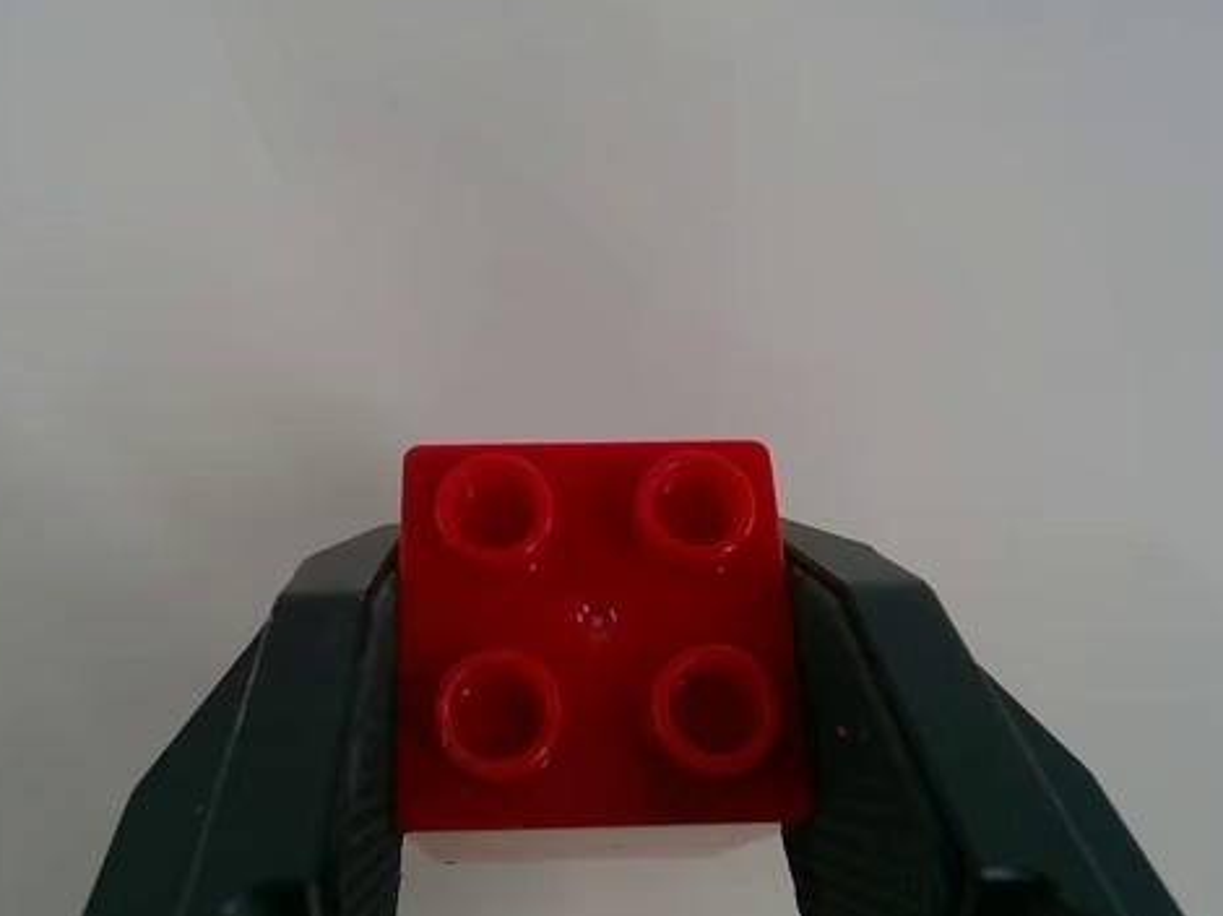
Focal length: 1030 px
Width-wise, the red brick comes in at 31 mm.
